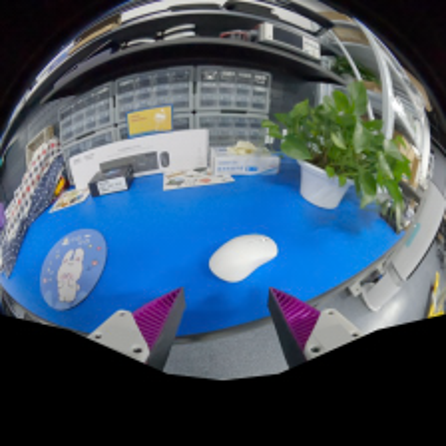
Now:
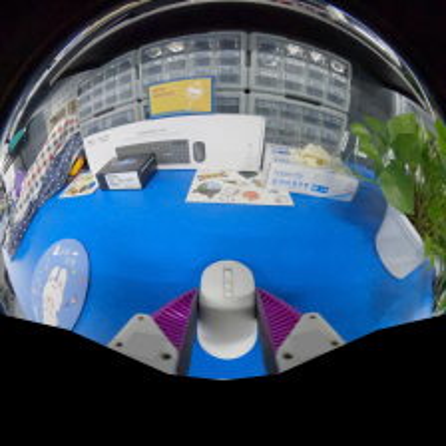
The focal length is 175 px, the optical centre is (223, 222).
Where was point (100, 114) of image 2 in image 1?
[81, 137]
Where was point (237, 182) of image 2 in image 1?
[194, 175]
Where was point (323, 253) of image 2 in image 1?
[259, 200]
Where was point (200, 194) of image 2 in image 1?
[171, 185]
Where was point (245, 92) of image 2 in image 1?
[193, 113]
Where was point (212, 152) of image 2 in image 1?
[173, 158]
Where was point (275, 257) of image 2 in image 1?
[228, 206]
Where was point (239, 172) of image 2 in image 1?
[194, 169]
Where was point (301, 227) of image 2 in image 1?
[242, 191]
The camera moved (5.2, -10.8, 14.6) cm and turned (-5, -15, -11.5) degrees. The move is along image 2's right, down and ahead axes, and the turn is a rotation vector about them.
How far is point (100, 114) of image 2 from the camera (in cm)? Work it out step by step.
Same point in image 1: (81, 137)
Lens distortion: too large to triangulate
Estimated depth ≈ 35.6 cm
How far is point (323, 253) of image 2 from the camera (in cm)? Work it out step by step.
Same point in image 1: (259, 200)
Lens distortion: too large to triangulate
Estimated depth ≈ 23.5 cm
